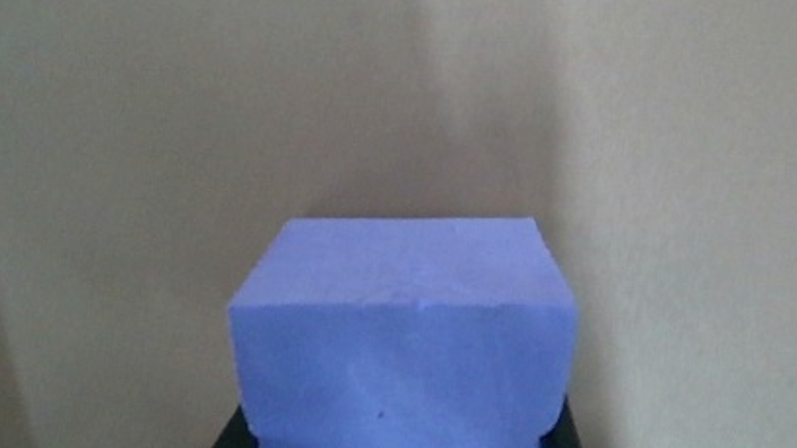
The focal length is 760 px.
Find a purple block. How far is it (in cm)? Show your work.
Pixel: (405, 344)
Endpoints: (247, 419), (555, 416)
Span in the image = sqrt((555 - 247)**2 + (419 - 416)**2) = 308 px
Actual span ~ 5.3 cm
Distance = focal length * actual span / span in the image = 760 * 5.3 / 308 = 13.1 cm
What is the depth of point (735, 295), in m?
0.197
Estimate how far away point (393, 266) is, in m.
0.145
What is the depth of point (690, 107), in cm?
18.8
